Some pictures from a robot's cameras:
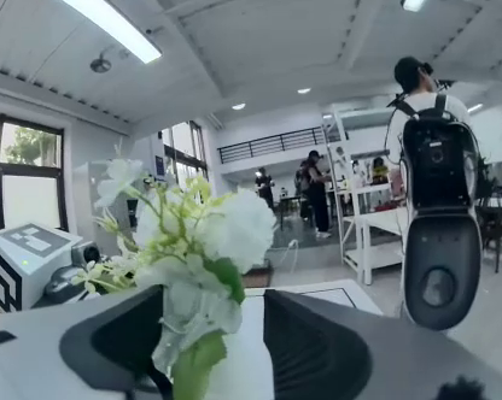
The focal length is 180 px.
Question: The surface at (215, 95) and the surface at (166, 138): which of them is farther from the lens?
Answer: The surface at (166, 138).

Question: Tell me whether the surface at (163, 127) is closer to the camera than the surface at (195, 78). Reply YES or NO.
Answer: NO.

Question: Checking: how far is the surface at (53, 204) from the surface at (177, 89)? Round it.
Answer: 8 feet.

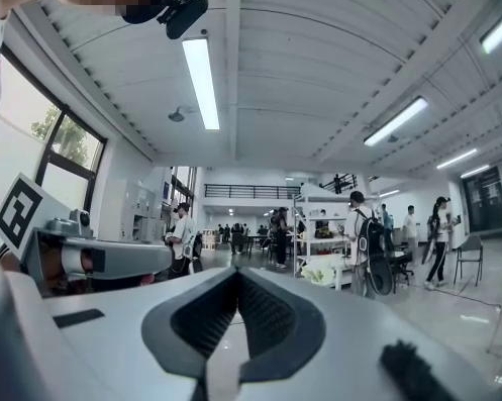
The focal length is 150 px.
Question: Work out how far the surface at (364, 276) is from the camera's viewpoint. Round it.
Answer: 5 feet.

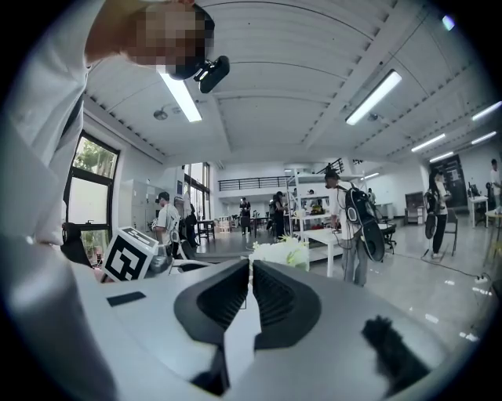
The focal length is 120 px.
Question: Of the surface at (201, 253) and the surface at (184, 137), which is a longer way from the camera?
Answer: The surface at (201, 253).

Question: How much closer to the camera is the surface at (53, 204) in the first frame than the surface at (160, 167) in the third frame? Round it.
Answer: 4 feet.

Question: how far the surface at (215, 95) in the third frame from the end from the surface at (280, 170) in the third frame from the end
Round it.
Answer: 9 feet.

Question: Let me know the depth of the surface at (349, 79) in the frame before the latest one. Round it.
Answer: 5 feet.

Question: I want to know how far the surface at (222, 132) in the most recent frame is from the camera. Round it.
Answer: 7 feet.

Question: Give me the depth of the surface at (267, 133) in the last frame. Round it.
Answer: 8 feet.

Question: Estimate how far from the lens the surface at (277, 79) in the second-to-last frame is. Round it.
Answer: 5 feet.

